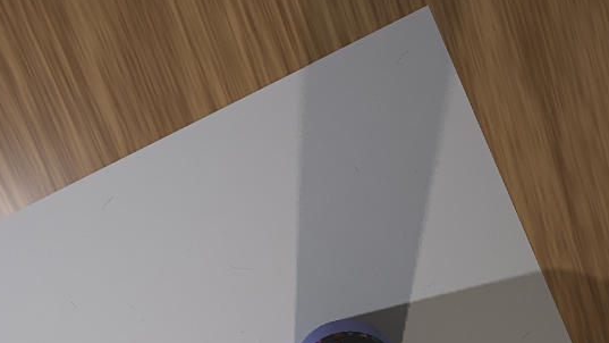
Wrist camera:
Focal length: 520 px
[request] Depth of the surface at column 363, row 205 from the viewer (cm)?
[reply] 31.3 cm.
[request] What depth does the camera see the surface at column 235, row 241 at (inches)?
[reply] 12.3 in.
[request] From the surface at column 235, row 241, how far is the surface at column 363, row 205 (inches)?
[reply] 3.2 in.
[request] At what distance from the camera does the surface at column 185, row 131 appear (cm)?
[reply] 29.9 cm.
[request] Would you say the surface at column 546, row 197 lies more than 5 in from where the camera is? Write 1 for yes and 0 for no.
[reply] 1
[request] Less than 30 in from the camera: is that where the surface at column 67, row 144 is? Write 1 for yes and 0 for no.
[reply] 1
